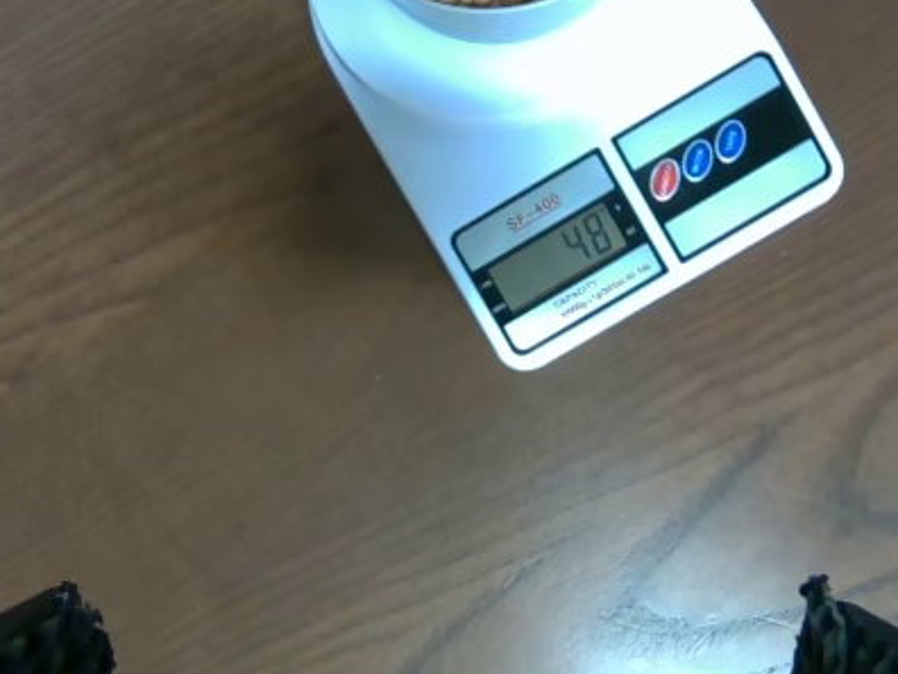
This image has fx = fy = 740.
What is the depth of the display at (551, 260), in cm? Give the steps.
Real size ≈ 5.1 cm
Opposite edges: (501, 291), (616, 222)
Size in the image = √((616 - 501)² + (291 - 222)²) = 134 px
Depth = focal length · real size / size in the image = 740 · 5.1 / 134 = 28.2 cm
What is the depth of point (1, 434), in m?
0.325
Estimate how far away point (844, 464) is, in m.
0.288
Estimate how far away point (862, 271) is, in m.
0.291
